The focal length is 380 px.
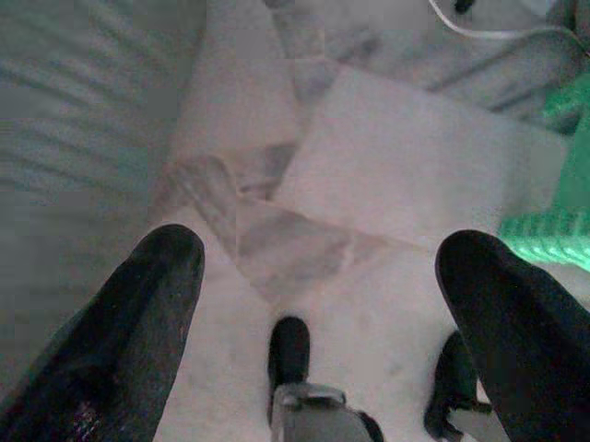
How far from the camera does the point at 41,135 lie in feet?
0.787

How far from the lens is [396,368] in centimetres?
65.3

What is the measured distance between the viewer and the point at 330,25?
2.224ft

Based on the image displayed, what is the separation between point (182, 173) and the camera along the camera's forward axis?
0.648 meters

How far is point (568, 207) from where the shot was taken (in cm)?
54.2

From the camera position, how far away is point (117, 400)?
6.0 centimetres

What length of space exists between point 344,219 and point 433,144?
21.4 centimetres

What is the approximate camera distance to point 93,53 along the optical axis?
25.0 centimetres

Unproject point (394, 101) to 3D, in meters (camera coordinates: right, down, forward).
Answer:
(0.174, -0.216, 0.679)

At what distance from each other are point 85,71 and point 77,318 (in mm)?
242

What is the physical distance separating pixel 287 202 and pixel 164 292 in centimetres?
58.3

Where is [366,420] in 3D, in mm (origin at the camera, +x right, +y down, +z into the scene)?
(62, 178, 335)

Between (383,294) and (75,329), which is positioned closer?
(75,329)

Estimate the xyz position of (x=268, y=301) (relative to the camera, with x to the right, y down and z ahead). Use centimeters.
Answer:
(-4.9, 13.8, 64.6)

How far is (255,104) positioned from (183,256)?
61.5cm

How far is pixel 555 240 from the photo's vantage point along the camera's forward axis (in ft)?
1.778

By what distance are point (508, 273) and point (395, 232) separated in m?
0.604

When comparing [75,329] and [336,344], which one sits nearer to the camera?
[75,329]

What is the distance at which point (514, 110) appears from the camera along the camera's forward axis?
693 mm

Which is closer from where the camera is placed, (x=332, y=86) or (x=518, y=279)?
(x=518, y=279)

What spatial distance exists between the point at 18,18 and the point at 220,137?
1.417ft
